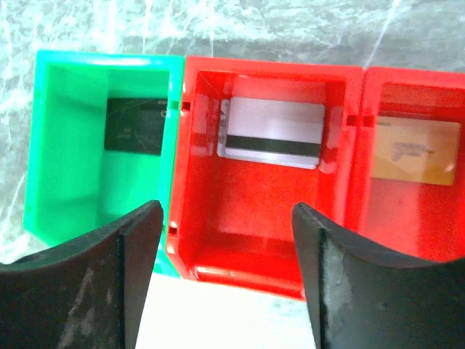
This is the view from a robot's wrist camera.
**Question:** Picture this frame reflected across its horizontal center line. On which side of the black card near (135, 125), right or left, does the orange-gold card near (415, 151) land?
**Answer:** Right

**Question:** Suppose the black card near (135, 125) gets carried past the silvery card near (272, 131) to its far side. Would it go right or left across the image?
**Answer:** Right

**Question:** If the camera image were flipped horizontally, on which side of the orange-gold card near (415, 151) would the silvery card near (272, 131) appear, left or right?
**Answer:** Right

